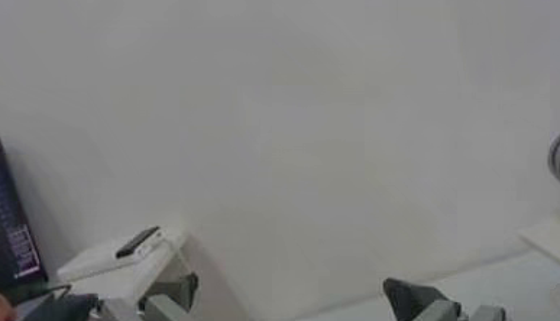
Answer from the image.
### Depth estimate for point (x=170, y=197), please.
about 29.5 inches

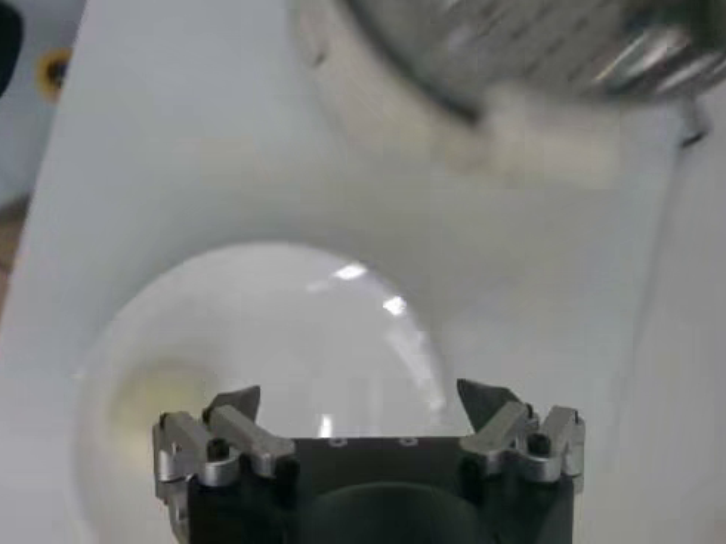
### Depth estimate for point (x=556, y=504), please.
about 5.7 inches

